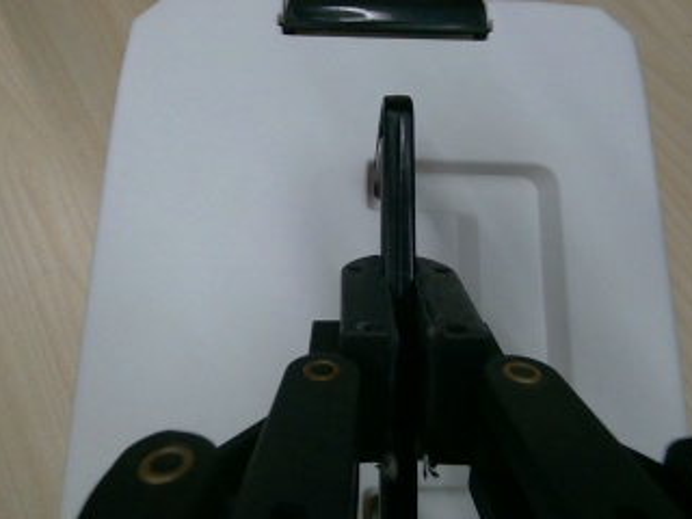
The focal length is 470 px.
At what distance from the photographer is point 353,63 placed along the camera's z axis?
148 millimetres

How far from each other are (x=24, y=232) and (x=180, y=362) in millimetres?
141

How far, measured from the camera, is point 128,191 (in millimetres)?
129

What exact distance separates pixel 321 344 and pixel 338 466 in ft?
0.10

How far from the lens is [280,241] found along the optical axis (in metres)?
0.12

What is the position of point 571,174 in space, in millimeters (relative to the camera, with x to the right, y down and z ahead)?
(71, -27, 148)

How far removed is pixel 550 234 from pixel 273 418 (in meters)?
0.12

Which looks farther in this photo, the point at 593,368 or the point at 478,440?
the point at 593,368

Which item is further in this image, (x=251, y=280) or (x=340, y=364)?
(x=251, y=280)

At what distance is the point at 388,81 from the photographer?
0.15 m

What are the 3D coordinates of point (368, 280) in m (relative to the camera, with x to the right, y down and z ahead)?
(0.005, 0.004, 0.095)

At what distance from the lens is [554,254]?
14.4 cm

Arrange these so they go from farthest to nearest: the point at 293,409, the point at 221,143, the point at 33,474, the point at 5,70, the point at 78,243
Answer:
the point at 5,70 → the point at 78,243 → the point at 33,474 → the point at 221,143 → the point at 293,409

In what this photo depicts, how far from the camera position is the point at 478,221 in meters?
0.15

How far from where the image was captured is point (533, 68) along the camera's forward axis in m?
0.16

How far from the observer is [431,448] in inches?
2.97

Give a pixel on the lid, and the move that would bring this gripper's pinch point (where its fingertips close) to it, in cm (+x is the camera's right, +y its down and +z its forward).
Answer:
(217, 217), offset (-4.4, -1.8, 1.4)

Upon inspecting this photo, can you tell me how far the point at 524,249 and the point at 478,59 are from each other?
6.5cm
